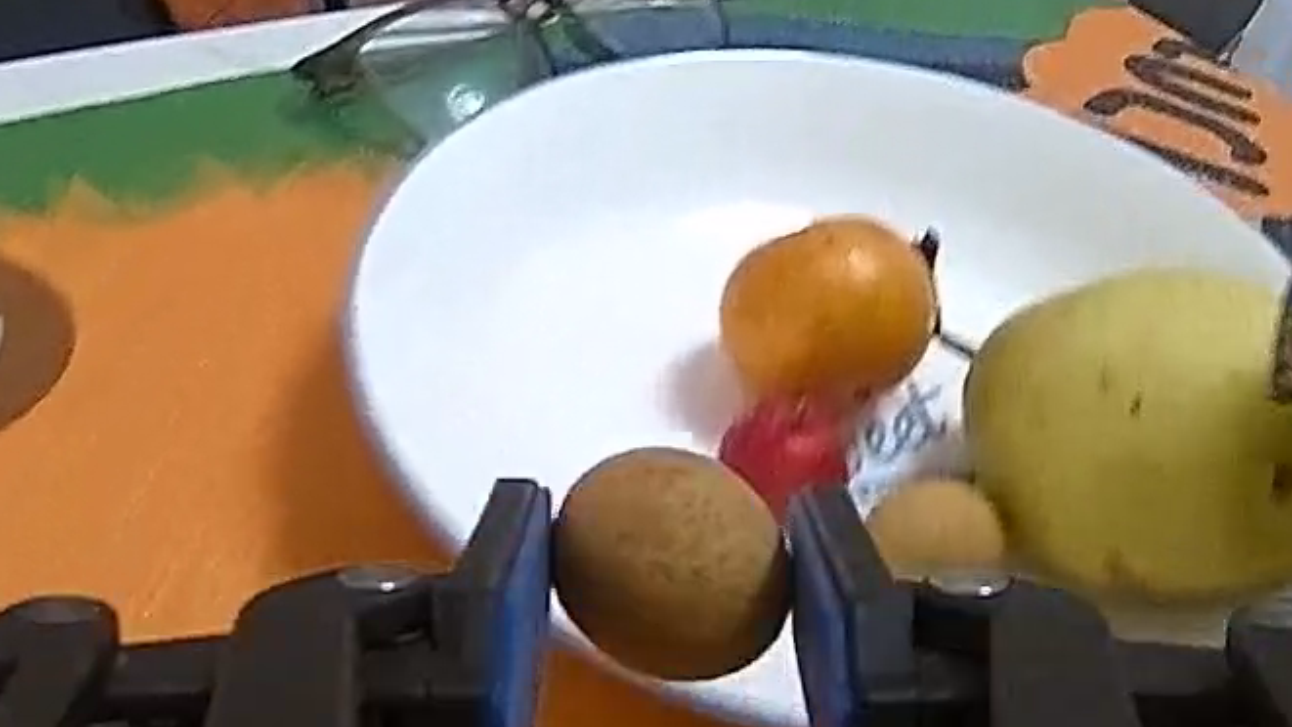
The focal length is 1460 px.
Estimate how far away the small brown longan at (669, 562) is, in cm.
14.7
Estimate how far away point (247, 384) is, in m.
0.293
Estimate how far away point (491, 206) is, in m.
0.301
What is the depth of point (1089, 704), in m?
0.084
